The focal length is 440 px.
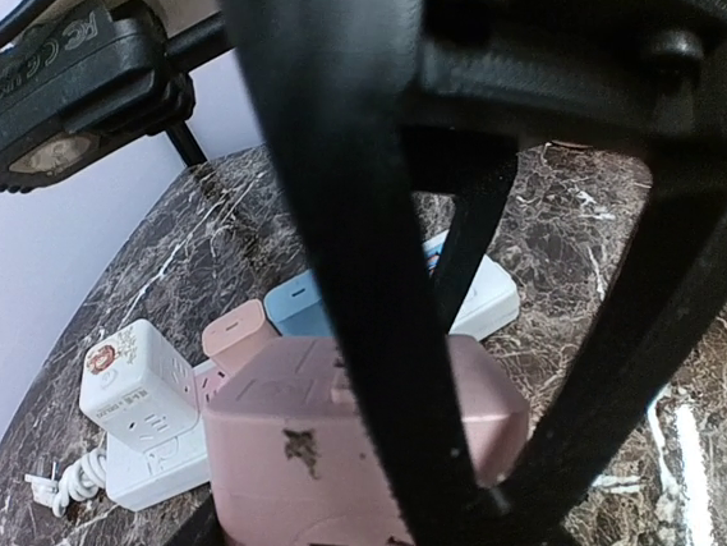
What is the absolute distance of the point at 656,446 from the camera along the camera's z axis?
0.18 m

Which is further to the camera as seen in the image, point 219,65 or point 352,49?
point 219,65

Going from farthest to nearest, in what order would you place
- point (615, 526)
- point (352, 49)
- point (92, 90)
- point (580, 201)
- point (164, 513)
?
1. point (580, 201)
2. point (164, 513)
3. point (615, 526)
4. point (92, 90)
5. point (352, 49)

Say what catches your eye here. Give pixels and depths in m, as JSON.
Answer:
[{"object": "white corded plug", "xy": [60, 486], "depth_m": 0.262}, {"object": "pink cube", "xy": [297, 468], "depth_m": 0.068}, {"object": "white power strip", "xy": [491, 303], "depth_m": 0.248}, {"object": "pink charger", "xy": [237, 333], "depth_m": 0.238}, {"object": "blue charger", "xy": [303, 303], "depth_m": 0.237}, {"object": "white cube adapter", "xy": [137, 384], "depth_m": 0.216}]

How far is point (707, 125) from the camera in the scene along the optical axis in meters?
0.03

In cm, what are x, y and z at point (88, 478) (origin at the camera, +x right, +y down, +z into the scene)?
(-20.7, 15.4, 26.0)

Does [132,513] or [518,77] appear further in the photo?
[132,513]

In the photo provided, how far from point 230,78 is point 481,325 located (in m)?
0.60

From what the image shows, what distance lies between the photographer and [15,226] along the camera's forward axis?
17.43 inches

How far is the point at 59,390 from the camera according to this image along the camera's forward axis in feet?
1.26

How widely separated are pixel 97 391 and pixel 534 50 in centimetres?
26.4

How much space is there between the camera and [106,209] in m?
0.59

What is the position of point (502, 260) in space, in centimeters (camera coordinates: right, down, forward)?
(10.0, -0.9, 30.6)

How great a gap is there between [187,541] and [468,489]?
0.06 metres

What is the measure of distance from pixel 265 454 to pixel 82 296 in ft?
1.96

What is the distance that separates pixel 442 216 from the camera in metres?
0.36

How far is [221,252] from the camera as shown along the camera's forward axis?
45.5 centimetres

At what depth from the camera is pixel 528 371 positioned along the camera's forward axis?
23.7 centimetres
